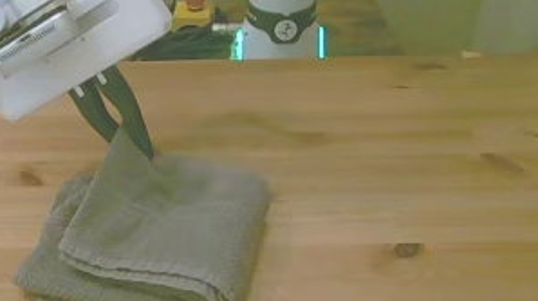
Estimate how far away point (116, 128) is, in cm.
69.8
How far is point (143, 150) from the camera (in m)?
0.696
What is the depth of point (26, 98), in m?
0.695
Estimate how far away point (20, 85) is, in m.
0.692
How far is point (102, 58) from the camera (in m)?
0.665
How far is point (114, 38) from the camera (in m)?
0.656
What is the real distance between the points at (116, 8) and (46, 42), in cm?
8.0
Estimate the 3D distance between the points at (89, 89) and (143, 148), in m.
0.078
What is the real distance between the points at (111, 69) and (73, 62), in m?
0.036
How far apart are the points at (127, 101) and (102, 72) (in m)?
0.039
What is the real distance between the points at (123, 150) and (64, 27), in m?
0.132
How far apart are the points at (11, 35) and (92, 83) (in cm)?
8.8
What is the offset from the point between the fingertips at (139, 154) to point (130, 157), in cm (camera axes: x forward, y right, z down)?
-0.9, -0.8, 0.3
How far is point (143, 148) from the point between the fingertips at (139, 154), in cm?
1.5
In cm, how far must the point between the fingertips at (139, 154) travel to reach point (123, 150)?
1.9
